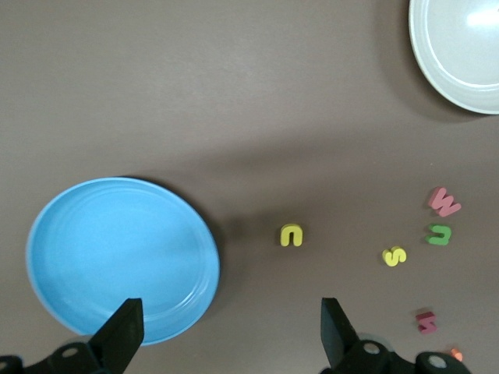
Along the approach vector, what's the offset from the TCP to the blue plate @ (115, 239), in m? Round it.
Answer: The blue plate is 0.16 m ahead.
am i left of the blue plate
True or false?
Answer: False
